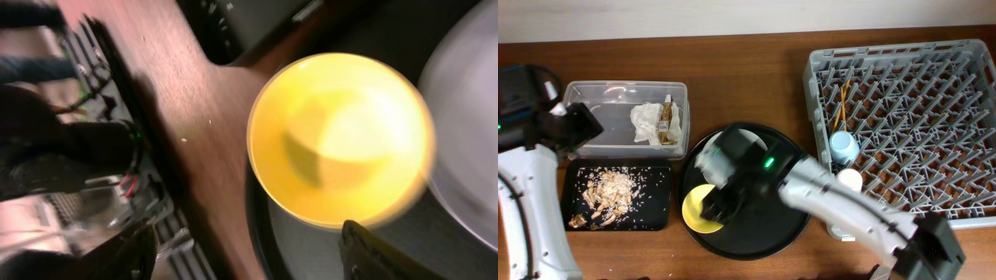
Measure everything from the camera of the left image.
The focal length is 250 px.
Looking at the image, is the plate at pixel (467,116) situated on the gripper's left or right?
Right

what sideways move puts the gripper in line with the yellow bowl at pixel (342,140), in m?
Right 0.080 m

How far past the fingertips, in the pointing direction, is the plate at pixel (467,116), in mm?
95 mm

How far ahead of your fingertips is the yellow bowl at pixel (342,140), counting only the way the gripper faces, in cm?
12.2 cm

